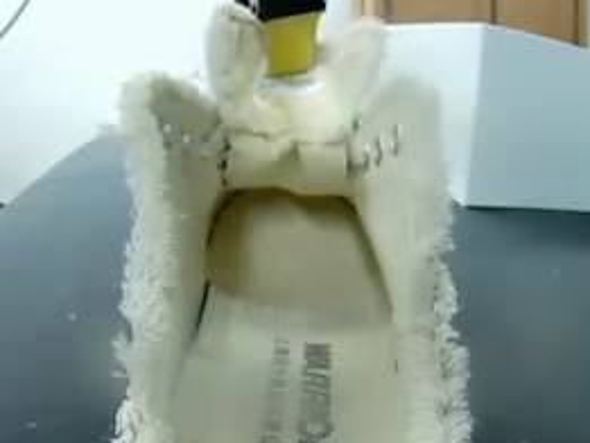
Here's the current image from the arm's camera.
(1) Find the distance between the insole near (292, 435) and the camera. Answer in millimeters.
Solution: 109mm
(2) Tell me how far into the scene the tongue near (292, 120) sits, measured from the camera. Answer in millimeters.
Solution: 170mm
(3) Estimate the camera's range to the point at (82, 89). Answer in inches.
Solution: 56in
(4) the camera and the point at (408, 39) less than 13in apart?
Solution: no
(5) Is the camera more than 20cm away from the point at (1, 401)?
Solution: no
